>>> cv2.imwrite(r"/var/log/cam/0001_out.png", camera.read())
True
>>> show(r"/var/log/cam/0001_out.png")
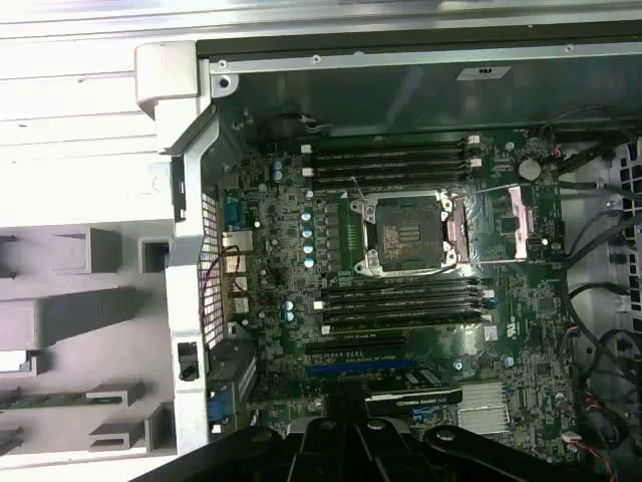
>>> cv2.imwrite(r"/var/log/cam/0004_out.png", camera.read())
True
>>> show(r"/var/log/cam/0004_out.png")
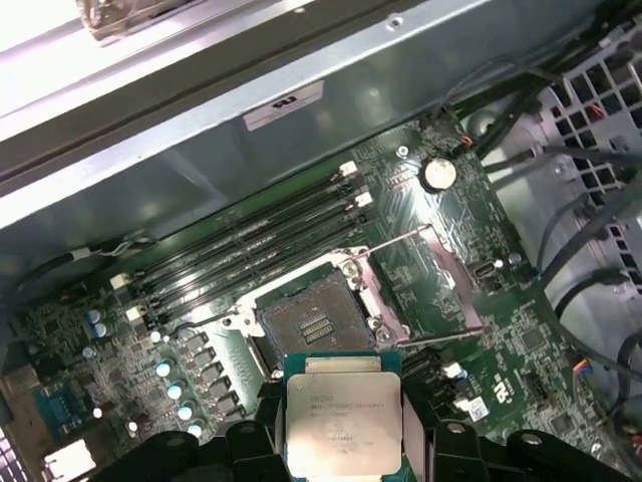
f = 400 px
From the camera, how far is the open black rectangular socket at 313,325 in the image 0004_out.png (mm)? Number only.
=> 246
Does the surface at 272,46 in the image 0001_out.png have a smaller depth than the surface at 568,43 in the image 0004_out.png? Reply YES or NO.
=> YES.
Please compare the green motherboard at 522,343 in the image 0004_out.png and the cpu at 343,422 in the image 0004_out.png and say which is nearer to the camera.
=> cpu
